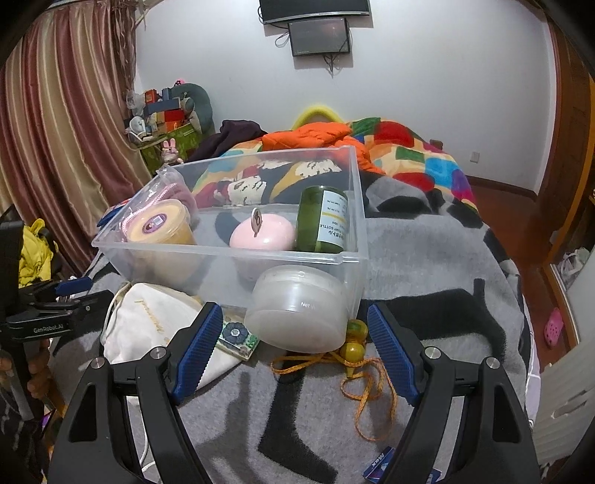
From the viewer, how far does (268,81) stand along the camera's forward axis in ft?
4.532

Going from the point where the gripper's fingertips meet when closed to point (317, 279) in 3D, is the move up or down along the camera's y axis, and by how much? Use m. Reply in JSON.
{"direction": "up", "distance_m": 0.019}

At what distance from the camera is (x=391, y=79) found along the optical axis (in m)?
1.177

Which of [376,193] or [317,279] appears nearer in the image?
[317,279]

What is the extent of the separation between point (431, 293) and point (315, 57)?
5.582 feet

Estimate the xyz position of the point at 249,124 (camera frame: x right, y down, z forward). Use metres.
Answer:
(-0.197, -0.554, 0.920)

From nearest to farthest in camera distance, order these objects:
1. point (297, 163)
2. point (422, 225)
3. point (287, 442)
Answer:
1. point (287, 442)
2. point (422, 225)
3. point (297, 163)

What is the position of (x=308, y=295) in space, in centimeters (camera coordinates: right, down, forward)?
(0.8, 2.5, 12.0)

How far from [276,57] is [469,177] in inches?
70.92

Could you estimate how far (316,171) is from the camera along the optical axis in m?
0.247

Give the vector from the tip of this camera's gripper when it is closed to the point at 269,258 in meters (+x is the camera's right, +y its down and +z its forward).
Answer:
(-0.014, -0.030, -0.002)

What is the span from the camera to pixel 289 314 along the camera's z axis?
11.6cm

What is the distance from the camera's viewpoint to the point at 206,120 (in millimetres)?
1524

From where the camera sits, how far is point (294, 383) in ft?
0.451

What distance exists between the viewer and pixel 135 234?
0.180 m

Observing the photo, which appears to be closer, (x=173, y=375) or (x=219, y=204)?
(x=173, y=375)

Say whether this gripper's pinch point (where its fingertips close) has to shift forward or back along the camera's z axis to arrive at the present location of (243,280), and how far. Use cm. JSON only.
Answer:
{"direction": "forward", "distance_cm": 2.3}

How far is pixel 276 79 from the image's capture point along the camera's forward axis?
1.360m

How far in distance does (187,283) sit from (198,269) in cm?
3.3

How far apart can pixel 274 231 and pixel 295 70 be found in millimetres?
1668

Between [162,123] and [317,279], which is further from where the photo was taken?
[162,123]

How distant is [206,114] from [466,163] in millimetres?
2151

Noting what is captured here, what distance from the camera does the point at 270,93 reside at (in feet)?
4.748

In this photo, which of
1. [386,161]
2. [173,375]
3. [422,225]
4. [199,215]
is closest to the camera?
[173,375]

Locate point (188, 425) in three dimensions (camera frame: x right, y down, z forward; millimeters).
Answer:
(-74, 126, 114)

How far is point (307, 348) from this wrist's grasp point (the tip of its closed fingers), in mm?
32

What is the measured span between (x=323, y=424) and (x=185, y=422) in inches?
3.85
